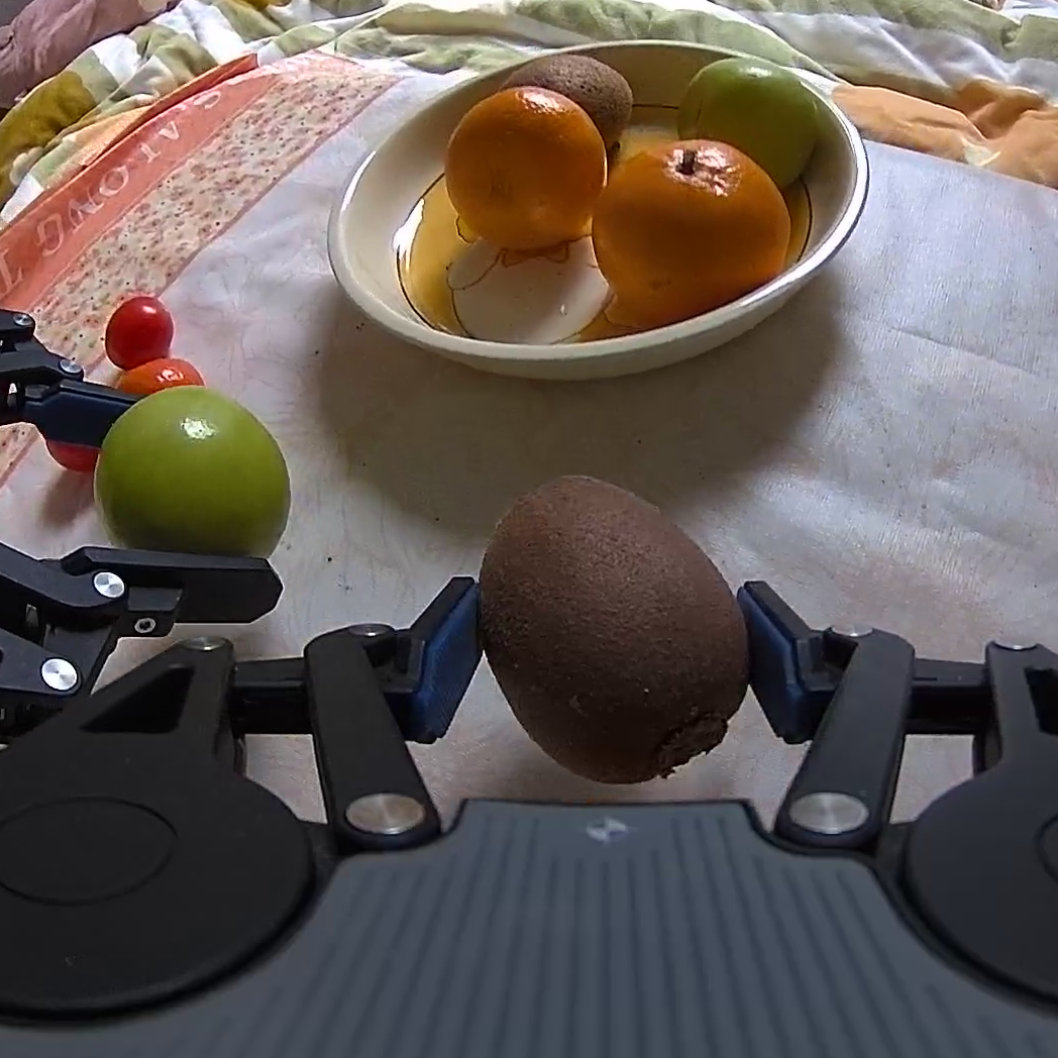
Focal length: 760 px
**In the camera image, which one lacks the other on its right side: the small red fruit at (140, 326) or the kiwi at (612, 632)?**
The kiwi.

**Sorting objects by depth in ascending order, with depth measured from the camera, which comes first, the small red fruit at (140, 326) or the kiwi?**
The kiwi.

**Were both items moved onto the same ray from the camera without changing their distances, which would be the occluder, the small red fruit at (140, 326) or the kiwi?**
The kiwi.

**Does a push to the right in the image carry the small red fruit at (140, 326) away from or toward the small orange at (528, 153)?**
Toward.

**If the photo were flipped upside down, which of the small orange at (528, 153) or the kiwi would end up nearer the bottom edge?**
The small orange.

